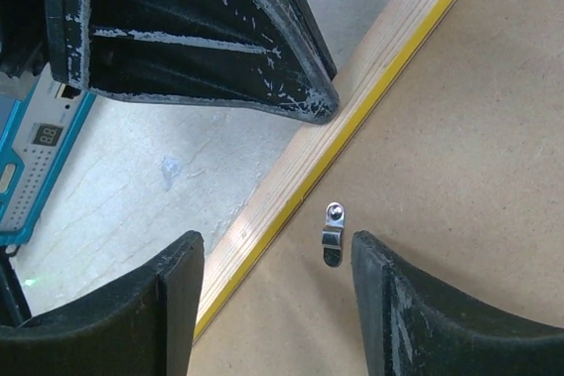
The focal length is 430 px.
In the approach direction, what's the distance between the fingertips and the small metal clip, in cm?
0.9 centimetres.

My fingers vs the small metal clip: how far apart, left to right, in cm?
Right 2.1 centimetres.

